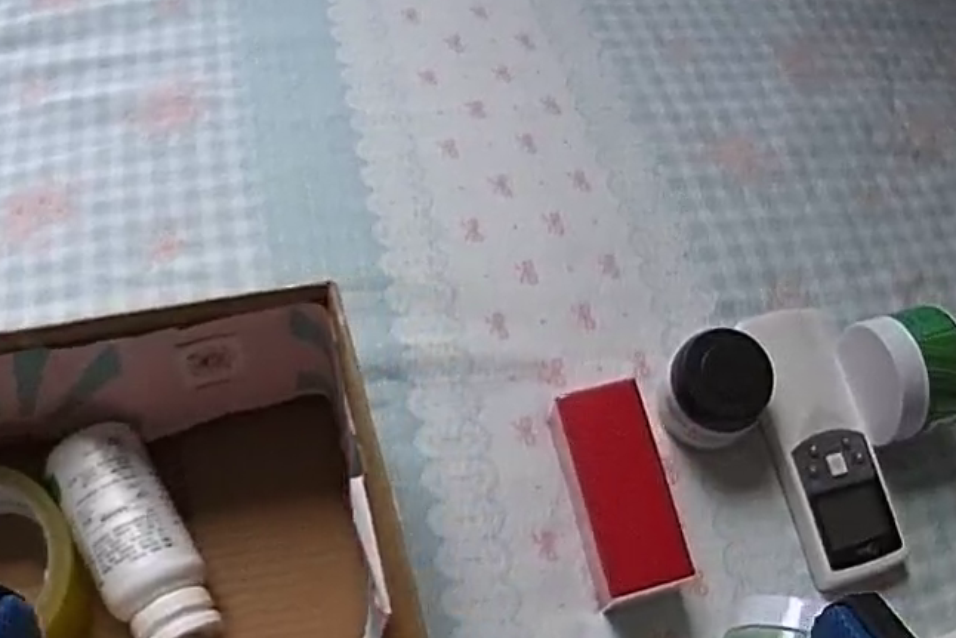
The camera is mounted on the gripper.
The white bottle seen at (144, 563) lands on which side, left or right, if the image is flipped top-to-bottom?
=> Left
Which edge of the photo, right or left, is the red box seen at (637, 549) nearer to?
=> Right
